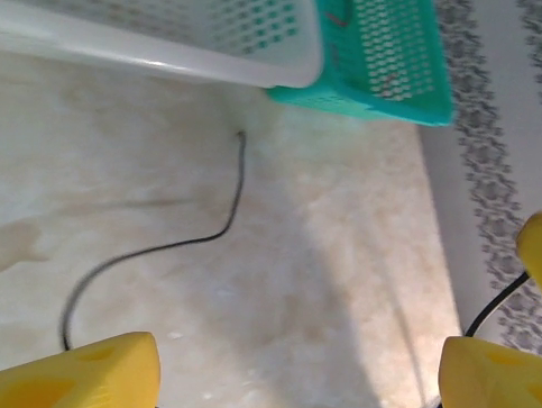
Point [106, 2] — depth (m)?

0.332 meters

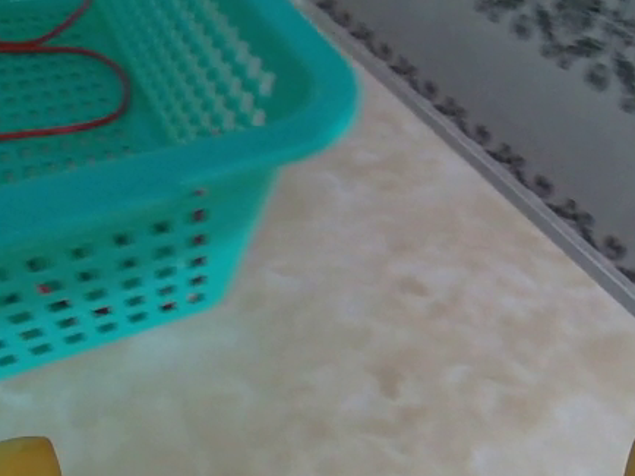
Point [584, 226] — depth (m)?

0.340 meters

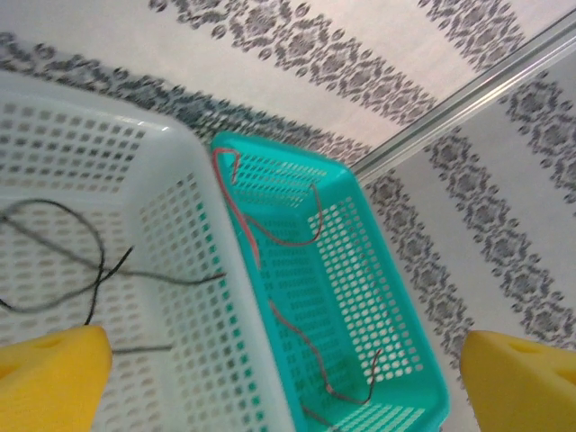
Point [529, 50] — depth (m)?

0.502 meters

